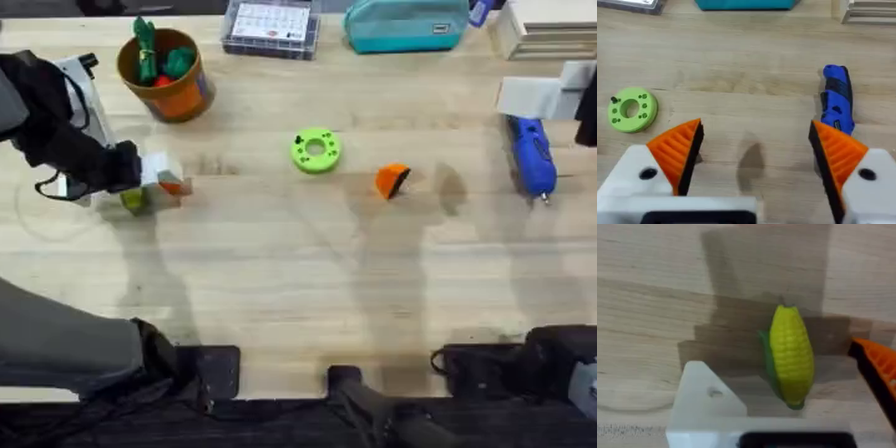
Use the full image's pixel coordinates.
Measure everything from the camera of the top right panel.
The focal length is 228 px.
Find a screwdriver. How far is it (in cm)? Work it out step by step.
Location: (837, 99)
Edge pixels: (821, 99), (852, 99)
Size in pixels = 852 - 821 = 31 px
Physical size: about 5.3 cm
Distance from the camera = focal length * physical size / size in pixels = 228 * 5.3 / 31 = 39.0 cm
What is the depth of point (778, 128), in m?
0.421
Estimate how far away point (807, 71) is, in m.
0.452
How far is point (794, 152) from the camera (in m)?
0.406
